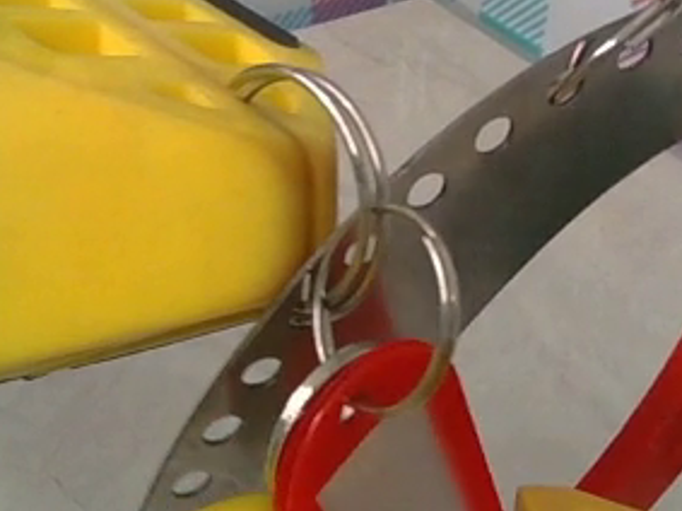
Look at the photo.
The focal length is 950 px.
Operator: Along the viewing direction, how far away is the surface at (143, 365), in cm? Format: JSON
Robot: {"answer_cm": 52.9}
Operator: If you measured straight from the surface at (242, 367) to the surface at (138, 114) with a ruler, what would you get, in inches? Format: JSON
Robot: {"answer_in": 1.0}
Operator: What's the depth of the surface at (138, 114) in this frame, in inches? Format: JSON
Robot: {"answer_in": 3.3}
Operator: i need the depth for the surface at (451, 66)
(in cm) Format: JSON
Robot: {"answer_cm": 78.2}
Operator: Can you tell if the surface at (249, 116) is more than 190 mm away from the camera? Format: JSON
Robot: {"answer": false}
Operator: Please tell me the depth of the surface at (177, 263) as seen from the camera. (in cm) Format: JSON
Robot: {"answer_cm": 8.6}
